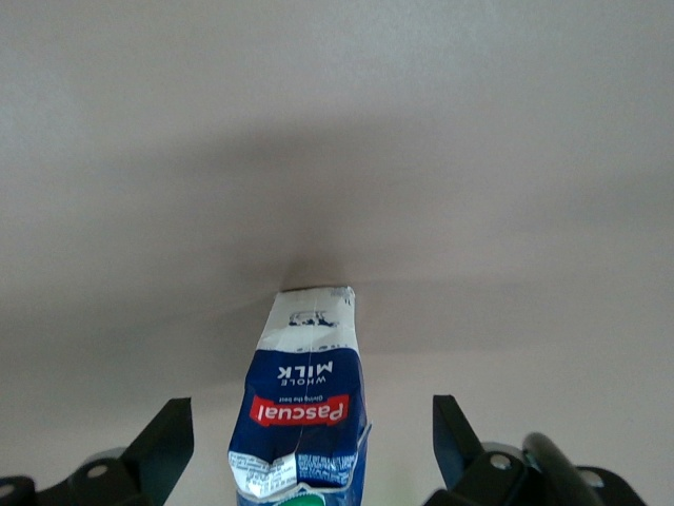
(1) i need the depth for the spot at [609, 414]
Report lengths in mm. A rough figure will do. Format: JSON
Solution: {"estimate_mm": 435}
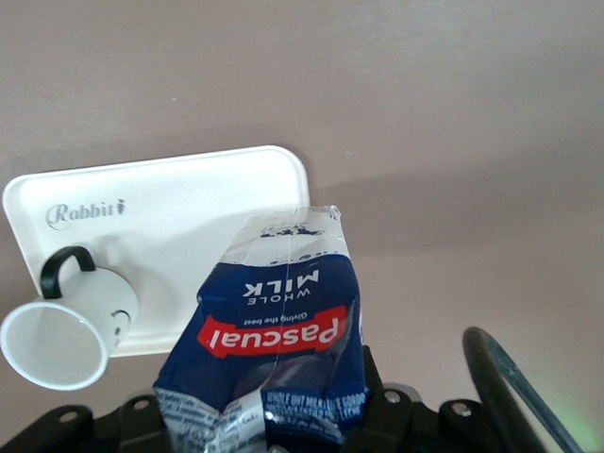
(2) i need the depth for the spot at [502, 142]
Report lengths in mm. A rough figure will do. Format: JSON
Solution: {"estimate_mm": 356}
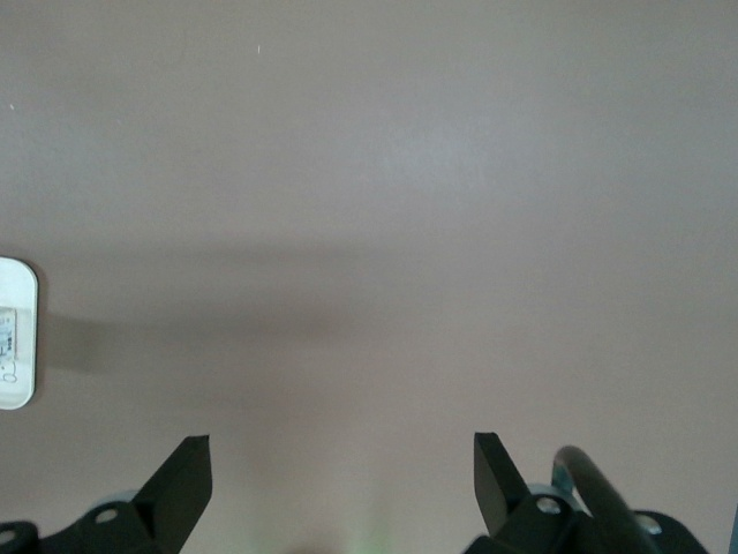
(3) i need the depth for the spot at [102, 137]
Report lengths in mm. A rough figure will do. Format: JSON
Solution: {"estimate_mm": 578}
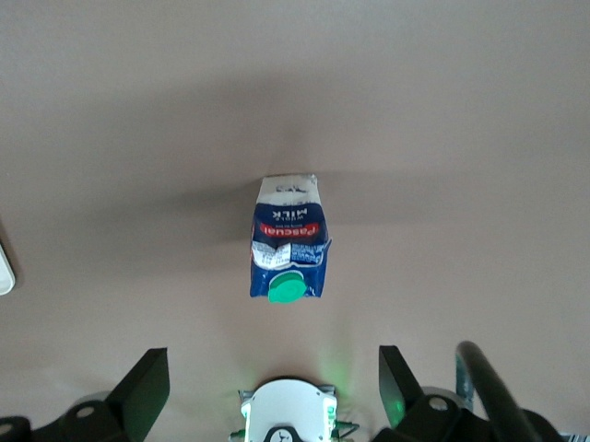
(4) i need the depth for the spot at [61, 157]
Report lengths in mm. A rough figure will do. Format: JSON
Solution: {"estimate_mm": 473}
